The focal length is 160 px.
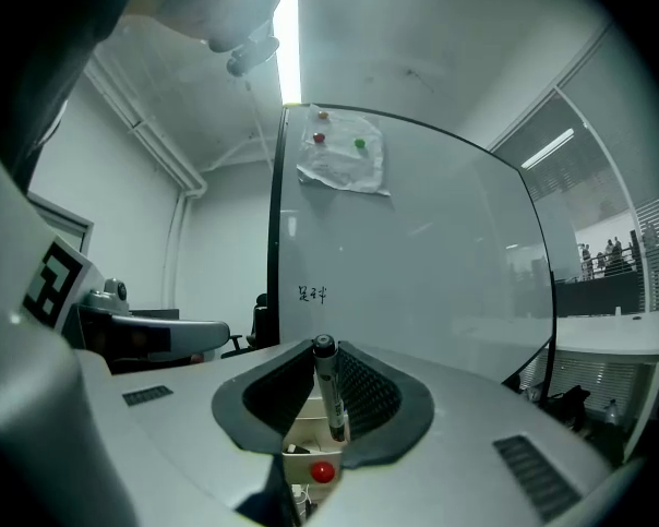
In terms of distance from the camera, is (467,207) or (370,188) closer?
(370,188)

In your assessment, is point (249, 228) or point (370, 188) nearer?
point (370, 188)

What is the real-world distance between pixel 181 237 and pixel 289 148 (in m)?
2.560

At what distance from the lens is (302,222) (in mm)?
299

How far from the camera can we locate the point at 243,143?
6.185ft

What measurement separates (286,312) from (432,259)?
31.6cm

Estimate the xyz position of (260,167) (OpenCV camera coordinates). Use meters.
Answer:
(-1.107, -1.546, 2.314)

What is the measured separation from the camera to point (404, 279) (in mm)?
306

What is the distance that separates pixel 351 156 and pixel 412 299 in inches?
13.43

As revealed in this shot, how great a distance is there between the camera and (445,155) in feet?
1.328

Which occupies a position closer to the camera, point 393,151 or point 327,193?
point 327,193

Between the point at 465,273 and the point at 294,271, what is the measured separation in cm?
39.3

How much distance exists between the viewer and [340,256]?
0.296 m

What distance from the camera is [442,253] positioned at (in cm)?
33.2

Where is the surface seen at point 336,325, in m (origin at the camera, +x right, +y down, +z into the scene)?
(0.012, 0.107, 0.273)

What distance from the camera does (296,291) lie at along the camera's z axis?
27.5cm

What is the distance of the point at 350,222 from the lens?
1.022 ft

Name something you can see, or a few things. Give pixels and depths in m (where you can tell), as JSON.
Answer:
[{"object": "marker", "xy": [331, 391]}, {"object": "whiteboard", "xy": [435, 261], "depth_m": 0.325}]
